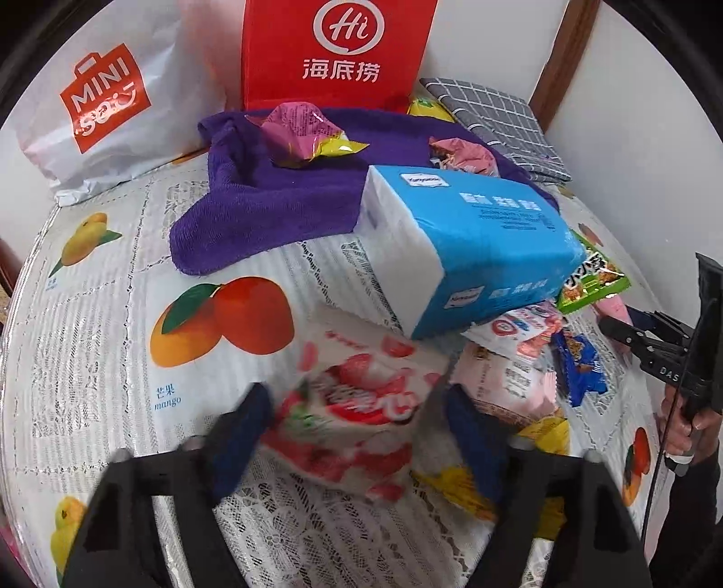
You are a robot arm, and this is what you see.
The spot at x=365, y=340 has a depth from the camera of 12.4 cm.
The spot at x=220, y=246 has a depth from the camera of 14.6 cm.
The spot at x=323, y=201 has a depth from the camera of 16.2 cm.
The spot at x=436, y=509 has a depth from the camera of 10.0 cm.
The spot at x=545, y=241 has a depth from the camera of 13.7 cm.
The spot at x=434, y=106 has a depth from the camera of 33.7 cm.
